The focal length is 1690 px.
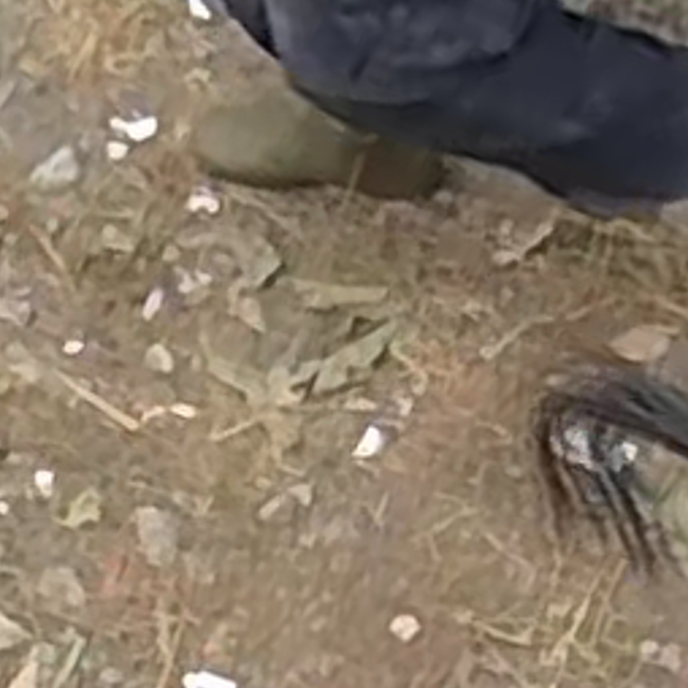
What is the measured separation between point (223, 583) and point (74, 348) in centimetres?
34.9

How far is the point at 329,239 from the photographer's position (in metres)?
1.954

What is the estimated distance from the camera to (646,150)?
60.09 inches

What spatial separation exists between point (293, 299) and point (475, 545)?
1.219 feet

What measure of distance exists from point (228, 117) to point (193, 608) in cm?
63.0

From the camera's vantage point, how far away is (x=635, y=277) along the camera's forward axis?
190.6 centimetres

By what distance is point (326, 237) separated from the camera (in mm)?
1957

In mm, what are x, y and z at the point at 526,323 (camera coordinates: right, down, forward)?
(202, -21, 1885)

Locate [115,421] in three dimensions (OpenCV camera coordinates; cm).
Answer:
(-25.1, 8.5, 185.6)

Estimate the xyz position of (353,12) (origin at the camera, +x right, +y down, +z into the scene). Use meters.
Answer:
(0.007, -0.259, 1.364)

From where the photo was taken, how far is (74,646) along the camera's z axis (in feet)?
5.621

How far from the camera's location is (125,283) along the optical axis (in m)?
1.956

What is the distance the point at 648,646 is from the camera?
1.673 m

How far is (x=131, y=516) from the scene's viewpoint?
5.845ft

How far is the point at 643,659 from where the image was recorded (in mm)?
1665
